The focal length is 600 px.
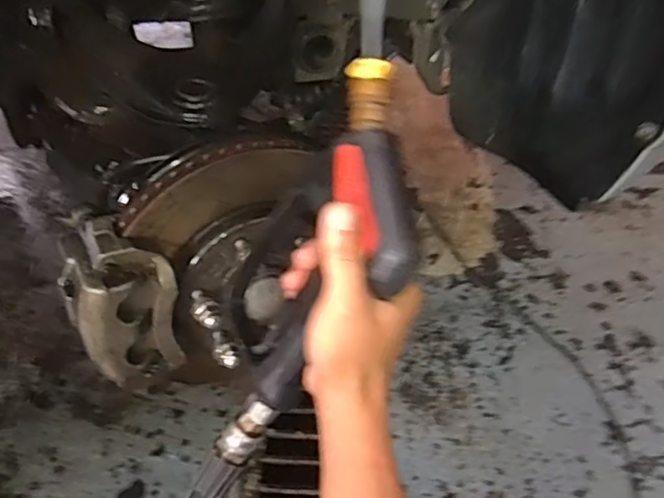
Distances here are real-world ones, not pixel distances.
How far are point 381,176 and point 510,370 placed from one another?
2.704 ft

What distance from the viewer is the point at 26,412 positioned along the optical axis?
99.5 cm

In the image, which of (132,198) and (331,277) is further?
(132,198)

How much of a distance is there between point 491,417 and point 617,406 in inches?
8.92

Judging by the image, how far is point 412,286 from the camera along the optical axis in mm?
383

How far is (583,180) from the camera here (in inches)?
28.57

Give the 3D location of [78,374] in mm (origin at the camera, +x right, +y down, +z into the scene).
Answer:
(-453, 224, 1073)

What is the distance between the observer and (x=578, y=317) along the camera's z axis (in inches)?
47.25

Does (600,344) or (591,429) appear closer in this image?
(591,429)

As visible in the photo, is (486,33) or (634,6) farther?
(486,33)

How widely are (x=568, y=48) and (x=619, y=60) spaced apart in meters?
0.088

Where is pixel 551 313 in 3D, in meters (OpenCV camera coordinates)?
(0.441, 0.131, 1.209)

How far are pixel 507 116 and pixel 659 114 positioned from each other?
28.7cm

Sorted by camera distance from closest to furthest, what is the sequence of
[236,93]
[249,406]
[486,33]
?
[249,406]
[236,93]
[486,33]

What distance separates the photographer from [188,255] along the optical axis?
1.963 feet

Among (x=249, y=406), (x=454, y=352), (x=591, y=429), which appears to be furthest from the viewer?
(x=454, y=352)

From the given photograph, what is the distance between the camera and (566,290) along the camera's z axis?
126.1 centimetres

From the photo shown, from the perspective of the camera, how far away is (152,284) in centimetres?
58.3

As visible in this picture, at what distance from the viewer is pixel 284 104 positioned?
0.848 m

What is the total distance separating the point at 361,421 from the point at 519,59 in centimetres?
63.4

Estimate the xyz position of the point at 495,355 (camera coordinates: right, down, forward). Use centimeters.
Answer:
(30.7, 20.1, 113.0)

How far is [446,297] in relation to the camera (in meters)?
1.239

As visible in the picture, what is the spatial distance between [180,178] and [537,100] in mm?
505
